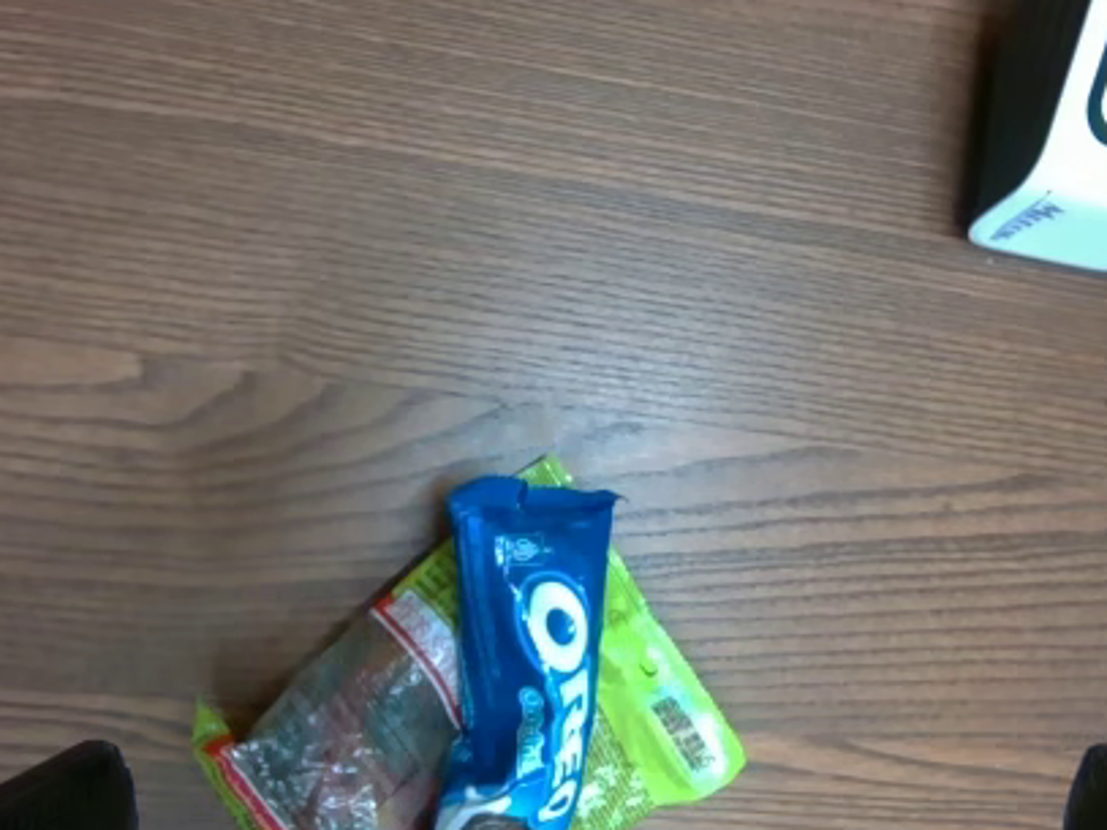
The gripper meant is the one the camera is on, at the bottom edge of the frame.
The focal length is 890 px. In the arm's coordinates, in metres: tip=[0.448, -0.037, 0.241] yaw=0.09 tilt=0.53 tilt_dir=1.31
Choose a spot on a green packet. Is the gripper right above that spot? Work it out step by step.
Green packet: pixel (330, 776)
Going straight down, the gripper lands at: (462, 605)
Error right in the picture ≈ -0.042 m
Error up in the picture ≈ -0.058 m
Picture right, in the arm's axes = (cos(yaw), sin(yaw)) = (cos(0.09), sin(0.09)) = (0.996, 0.090)
Picture up, in the arm's axes = (-sin(yaw), cos(yaw)) = (-0.090, 0.996)
Move = error right · picture right + error up · picture up = -0.042 · (0.996, 0.090) + (-0.058) · (-0.090, 0.996) = (-0.037, -0.062) m
New position = tip + move = (0.448, -0.037) + (-0.037, -0.062) = (0.411, -0.099) m
Length of the move = √((-0.037)² + (-0.062)²) = 0.072 m
Lined up (within 0.02 m)? 0.072 ≥ 0.02, so no
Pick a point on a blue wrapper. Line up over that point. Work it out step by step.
Blue wrapper: pixel (531, 532)
Going straight down, the gripper lands at: (462, 605)
Error right in the picture ≈ 0.021 m
Error up in the picture ≈ 0.024 m
Picture right, in the arm's axes = (cos(yaw), sin(yaw)) = (cos(0.09), sin(0.09)) = (0.996, 0.090)
Picture up, in the arm's axes = (-sin(yaw), cos(yaw)) = (-0.090, 0.996)
Move = error right · picture right + error up · picture up = 0.021 · (0.996, 0.090) + 0.024 · (-0.090, 0.996) = (0.019, 0.026) m
New position = tip + move = (0.448, -0.037) + (0.019, 0.026) = (0.467, -0.011) m
Length of the move = √(0.019² + 0.026²) = 0.032 m
Already lined up (within 0.02 m)? 0.032 ≥ 0.02, so no
